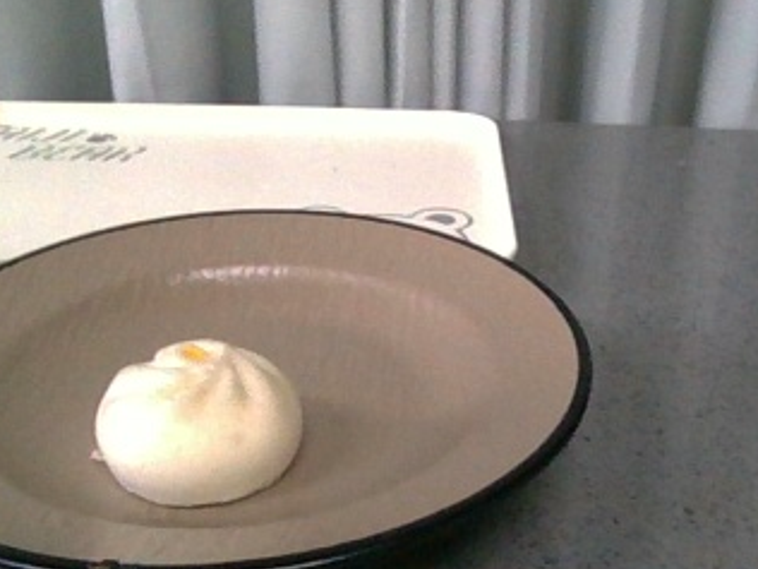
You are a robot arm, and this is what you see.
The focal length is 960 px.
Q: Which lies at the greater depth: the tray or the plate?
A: tray
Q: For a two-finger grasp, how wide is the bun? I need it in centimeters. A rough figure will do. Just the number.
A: 6
